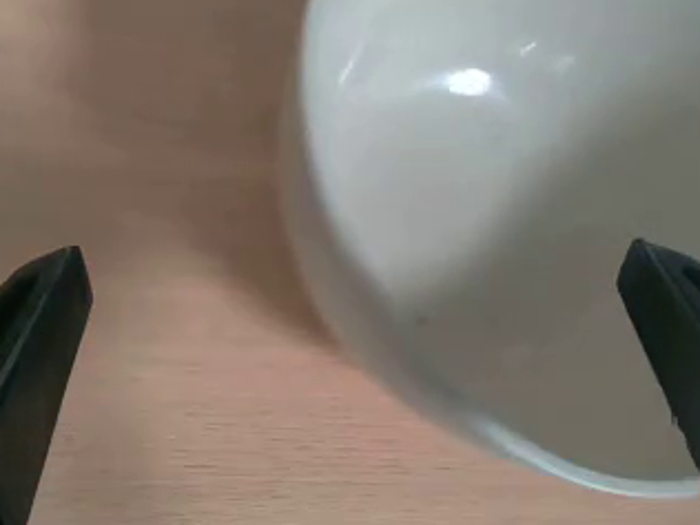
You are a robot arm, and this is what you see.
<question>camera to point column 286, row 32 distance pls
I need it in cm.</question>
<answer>The camera is 16.4 cm from point column 286, row 32.</answer>
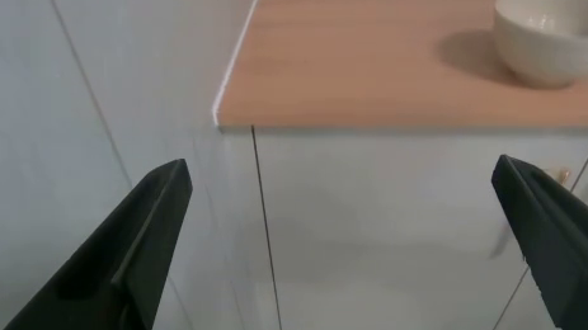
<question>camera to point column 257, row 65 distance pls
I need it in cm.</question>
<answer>The camera is 48.6 cm from point column 257, row 65.</answer>
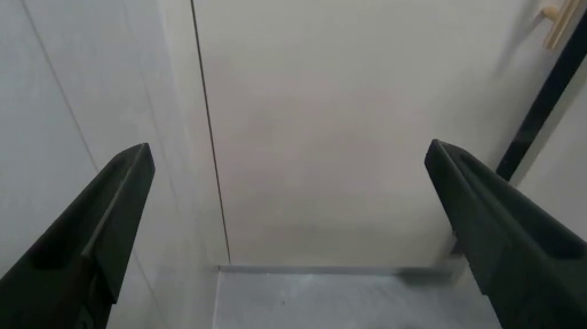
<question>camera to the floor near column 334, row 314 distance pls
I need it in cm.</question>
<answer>The camera is 71.6 cm from the floor near column 334, row 314.</answer>
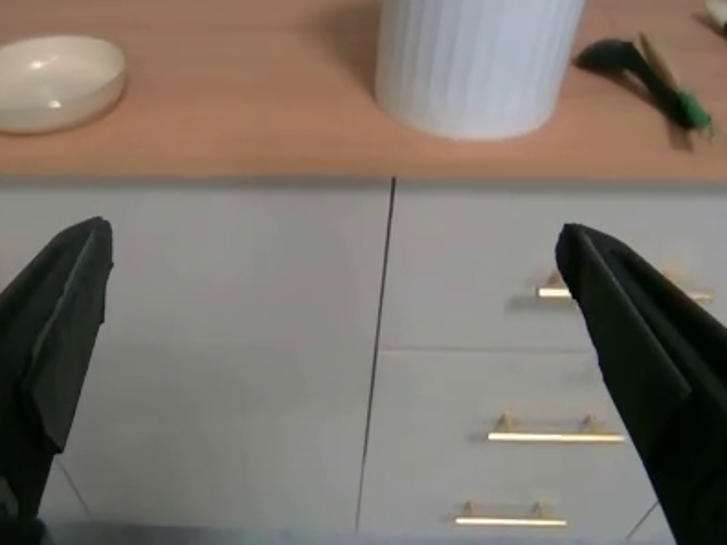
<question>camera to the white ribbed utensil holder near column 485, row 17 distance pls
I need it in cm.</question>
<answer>The camera is 37.4 cm from the white ribbed utensil holder near column 485, row 17.</answer>
